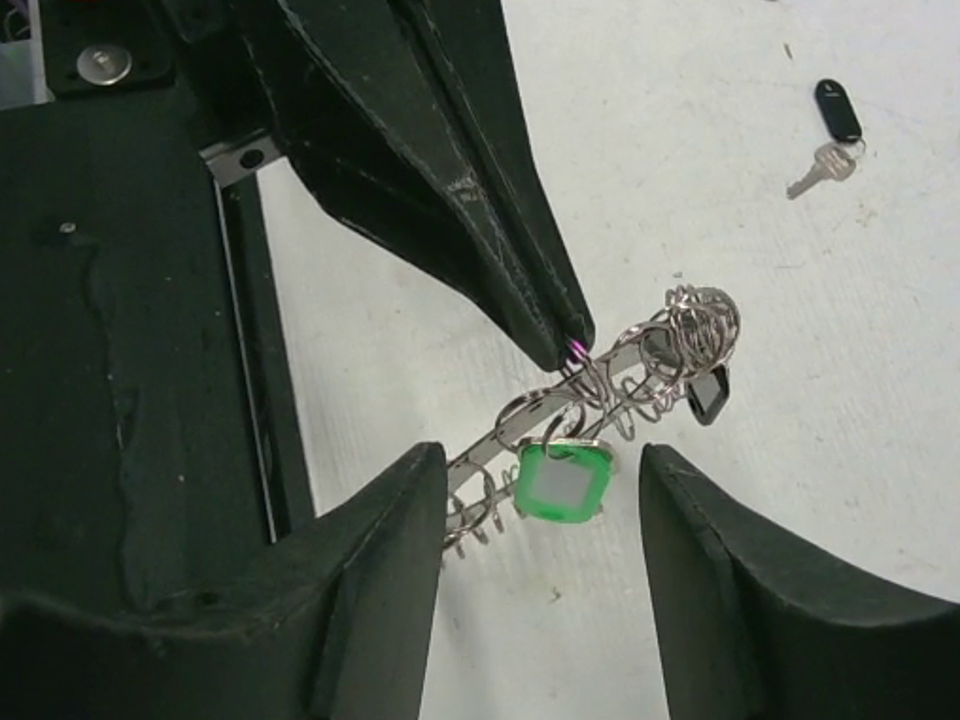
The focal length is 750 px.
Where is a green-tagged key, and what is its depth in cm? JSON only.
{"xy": [565, 473], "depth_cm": 18.1}
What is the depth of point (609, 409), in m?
0.177
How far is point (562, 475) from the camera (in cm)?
18.1
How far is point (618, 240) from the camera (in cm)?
43.2
